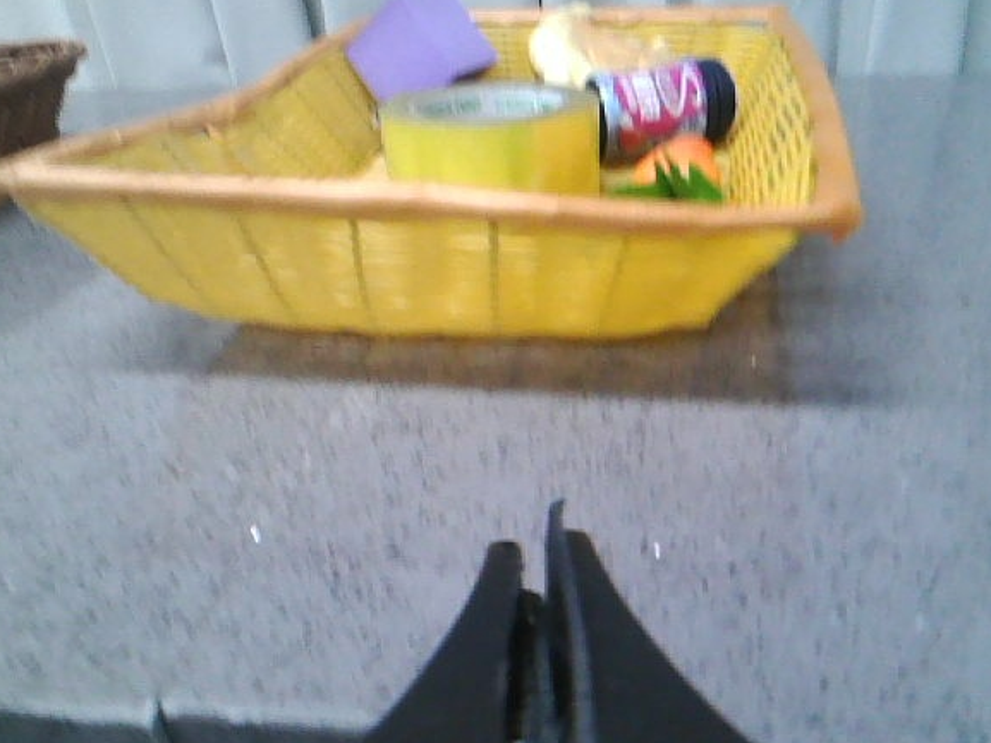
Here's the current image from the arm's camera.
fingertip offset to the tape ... Left 2.1 centimeters, then up 3.7 centimeters, then forward 30.1 centimeters
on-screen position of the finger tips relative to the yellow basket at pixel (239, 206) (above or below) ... Below
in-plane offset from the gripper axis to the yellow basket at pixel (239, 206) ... Left 9.7 centimeters, then up 2.4 centimeters
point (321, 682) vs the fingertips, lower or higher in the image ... Lower
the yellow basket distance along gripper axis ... 17.9 centimeters
